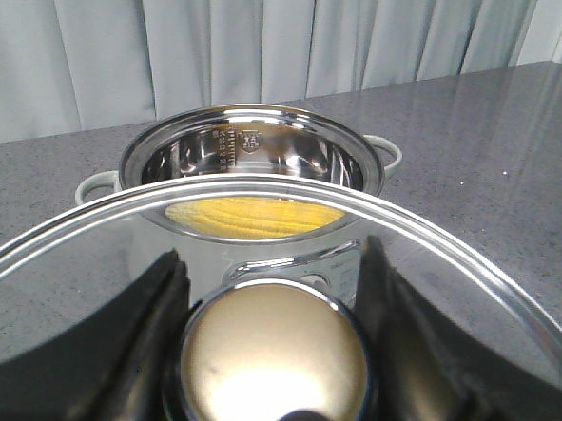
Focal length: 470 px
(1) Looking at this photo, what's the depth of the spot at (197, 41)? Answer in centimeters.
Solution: 72.3
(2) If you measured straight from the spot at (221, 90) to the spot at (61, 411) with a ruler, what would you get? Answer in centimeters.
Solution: 77.5
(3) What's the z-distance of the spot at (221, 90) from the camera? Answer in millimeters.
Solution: 797
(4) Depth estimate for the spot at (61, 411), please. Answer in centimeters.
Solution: 6.2
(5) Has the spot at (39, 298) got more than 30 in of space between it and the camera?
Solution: nope
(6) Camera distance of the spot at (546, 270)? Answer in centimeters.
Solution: 51.7
